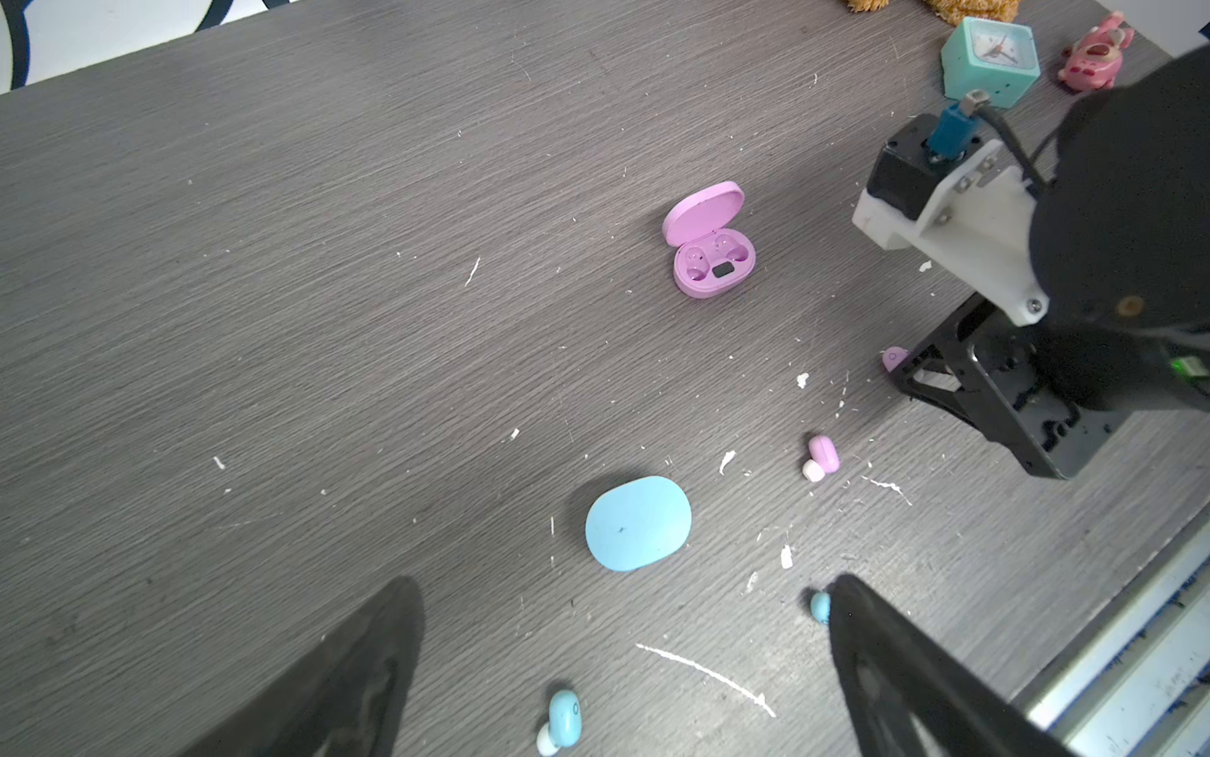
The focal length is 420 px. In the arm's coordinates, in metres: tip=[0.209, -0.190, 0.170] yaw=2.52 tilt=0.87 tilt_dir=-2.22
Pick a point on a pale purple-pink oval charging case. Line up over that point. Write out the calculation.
Pale purple-pink oval charging case: pixel (716, 253)
Where the gripper would land: (607, 575)
Error right in the image ≈ 0.073 m
Error up in the image ≈ 0.189 m
Image right, in the arm's axes = (cos(yaw), sin(yaw)) = (cos(2.52), sin(2.52)) = (-0.813, 0.582)
Image up, in the arm's axes = (-sin(yaw), cos(yaw)) = (-0.582, -0.813)
Move = error right * image right + error up * image up = 0.073 * (-0.813, 0.582) + 0.189 * (-0.582, -0.813) = (-0.169, -0.111) m
Target = tip + move = (0.209, -0.190) + (-0.169, -0.111) = (0.040, -0.301) m
Length of the move = sqrt((-0.169)^2 + (-0.111)^2) = 0.202 m
Lined up already (within 0.02 m)? 0.202 >= 0.02, so no
